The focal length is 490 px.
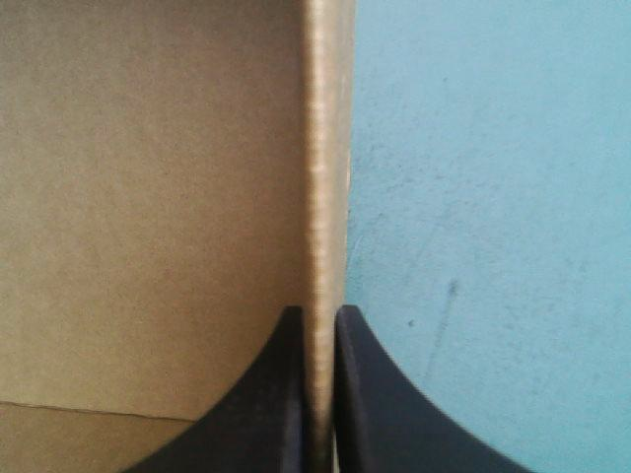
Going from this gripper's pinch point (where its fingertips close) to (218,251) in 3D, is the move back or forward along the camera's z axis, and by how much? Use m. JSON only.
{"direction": "forward", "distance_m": 0.046}

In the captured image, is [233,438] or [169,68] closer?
[233,438]

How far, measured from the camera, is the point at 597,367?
329mm

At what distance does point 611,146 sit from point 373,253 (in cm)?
18.4

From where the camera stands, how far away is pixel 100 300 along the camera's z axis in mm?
178

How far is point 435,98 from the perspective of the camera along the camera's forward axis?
343mm

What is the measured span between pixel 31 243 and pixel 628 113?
14.69 inches

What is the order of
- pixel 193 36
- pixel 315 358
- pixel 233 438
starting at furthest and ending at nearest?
pixel 193 36 → pixel 315 358 → pixel 233 438

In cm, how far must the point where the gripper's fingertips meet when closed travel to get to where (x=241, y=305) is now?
5.7

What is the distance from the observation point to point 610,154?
1.126ft

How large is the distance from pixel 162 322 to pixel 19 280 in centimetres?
5.5

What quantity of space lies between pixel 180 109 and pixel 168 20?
0.03 meters

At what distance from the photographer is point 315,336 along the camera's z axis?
9.7cm

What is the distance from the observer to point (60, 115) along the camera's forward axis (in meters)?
0.16

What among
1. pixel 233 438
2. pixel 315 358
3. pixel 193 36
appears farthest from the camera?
pixel 193 36

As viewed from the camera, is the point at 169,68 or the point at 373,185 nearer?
the point at 169,68

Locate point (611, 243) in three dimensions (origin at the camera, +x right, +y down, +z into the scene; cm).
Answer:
(20.4, 2.1, 33.8)

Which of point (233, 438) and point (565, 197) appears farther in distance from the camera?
point (565, 197)

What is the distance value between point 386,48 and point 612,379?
0.892ft

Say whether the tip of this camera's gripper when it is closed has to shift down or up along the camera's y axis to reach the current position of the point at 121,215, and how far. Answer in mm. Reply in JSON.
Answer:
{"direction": "up", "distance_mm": 32}

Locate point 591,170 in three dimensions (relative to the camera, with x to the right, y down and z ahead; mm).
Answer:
(192, -30, 342)

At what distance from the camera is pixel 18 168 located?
17.0 cm

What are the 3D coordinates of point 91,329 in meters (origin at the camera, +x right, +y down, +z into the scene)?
(-0.083, 0.043, 0.182)

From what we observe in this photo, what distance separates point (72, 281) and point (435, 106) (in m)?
0.26

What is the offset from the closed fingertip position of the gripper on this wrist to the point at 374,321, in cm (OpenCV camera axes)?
(3.9, 4.1, 20.6)

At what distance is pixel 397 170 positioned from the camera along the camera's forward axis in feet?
1.11

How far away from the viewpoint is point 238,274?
169 mm
